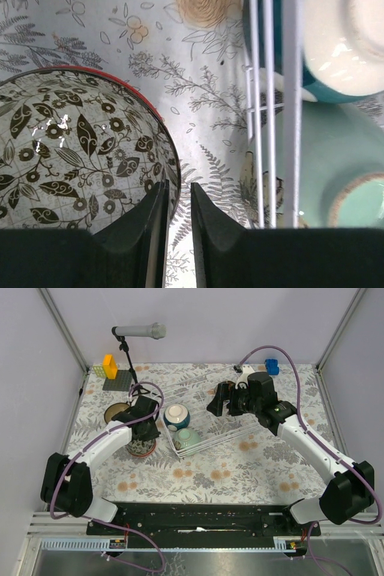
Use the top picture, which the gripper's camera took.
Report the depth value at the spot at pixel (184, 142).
230 mm
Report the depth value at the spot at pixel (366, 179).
165 mm
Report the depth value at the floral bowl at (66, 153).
190 mm
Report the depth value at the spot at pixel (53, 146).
186 mm
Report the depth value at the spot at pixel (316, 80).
156 mm
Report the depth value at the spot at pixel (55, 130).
182 mm
